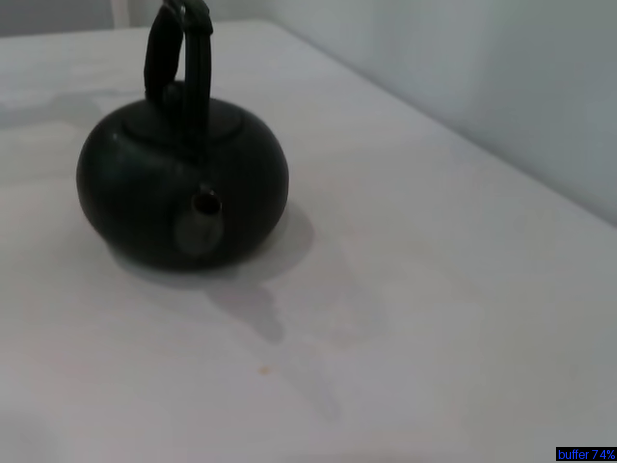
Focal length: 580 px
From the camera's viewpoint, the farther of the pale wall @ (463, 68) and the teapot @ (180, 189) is the pale wall.
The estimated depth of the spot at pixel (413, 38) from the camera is 586 millimeters.
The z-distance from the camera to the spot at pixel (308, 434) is 266 millimeters.
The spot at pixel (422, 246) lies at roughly 391 millimeters from the camera.
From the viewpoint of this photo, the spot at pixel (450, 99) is 561 millimeters away.
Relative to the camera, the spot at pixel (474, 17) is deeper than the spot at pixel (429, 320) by 182 millimeters.
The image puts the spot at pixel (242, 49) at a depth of 715 millimeters.
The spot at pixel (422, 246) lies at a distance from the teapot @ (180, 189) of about 169 millimeters.
